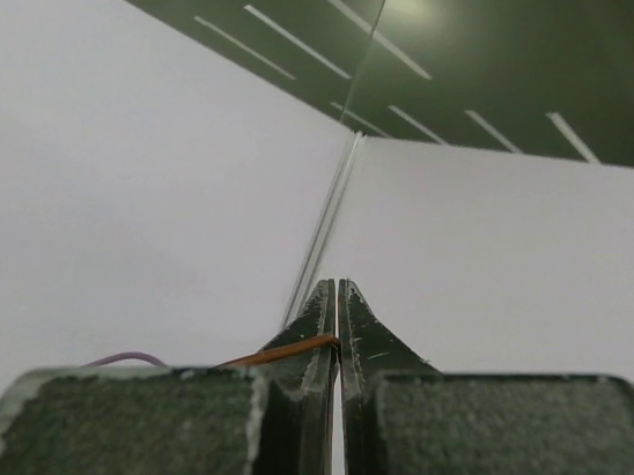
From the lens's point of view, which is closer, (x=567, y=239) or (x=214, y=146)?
(x=567, y=239)

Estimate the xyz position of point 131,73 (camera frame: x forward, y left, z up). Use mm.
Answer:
(710, 287, 255)

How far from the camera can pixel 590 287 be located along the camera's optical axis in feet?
1.889

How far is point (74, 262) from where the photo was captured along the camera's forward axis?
723 millimetres

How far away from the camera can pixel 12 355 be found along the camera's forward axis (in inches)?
27.66

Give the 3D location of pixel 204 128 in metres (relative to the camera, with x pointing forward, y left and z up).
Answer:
(0.790, 0.194, 0.190)

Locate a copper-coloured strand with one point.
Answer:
[289, 351]

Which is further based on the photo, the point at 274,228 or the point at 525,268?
the point at 274,228

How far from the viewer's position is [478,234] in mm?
709

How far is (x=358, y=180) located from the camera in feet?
3.050

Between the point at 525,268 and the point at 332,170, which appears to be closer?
the point at 525,268

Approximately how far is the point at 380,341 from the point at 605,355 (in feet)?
1.933

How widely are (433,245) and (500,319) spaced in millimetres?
172

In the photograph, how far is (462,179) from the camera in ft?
2.465

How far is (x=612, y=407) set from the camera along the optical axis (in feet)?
0.102

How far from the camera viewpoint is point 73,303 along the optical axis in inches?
28.97

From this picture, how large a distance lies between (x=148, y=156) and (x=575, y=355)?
700 mm

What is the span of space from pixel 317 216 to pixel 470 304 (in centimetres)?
39.3
